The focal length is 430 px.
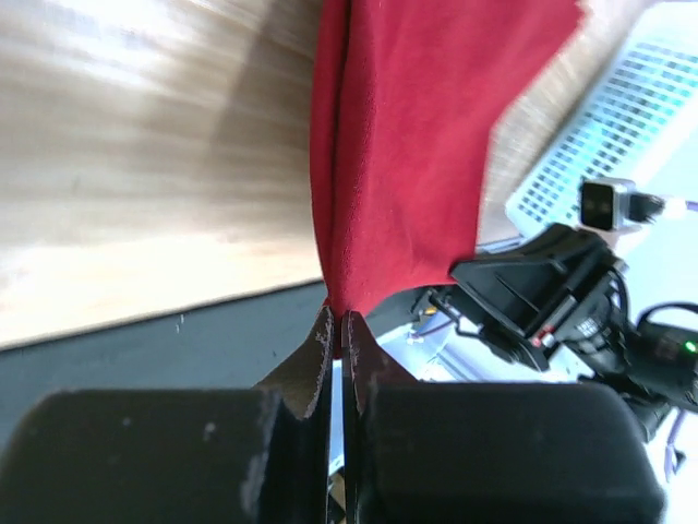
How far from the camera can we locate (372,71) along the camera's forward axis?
157 millimetres

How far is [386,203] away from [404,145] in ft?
0.109

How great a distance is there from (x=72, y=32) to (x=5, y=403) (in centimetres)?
13.5

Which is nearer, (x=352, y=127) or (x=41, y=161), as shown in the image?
(x=41, y=161)

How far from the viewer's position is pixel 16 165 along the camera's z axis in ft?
0.369

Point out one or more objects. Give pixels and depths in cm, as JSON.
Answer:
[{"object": "cloth", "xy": [404, 141], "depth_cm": 23.5}]

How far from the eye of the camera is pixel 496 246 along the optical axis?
0.605m

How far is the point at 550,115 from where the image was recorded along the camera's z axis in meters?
0.420

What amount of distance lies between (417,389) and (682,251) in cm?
81.0

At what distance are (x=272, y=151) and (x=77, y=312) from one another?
96 millimetres

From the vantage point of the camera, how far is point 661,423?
1.268 feet

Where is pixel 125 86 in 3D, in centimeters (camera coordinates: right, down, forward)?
(-6.3, -5.0, 12.0)

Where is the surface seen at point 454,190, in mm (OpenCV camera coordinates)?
(73, -52, 302)

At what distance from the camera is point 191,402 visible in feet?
0.108

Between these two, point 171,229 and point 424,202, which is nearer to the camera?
point 171,229

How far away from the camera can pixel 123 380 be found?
0.647ft

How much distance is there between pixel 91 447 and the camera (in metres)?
0.031

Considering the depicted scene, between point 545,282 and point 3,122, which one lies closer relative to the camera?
point 3,122
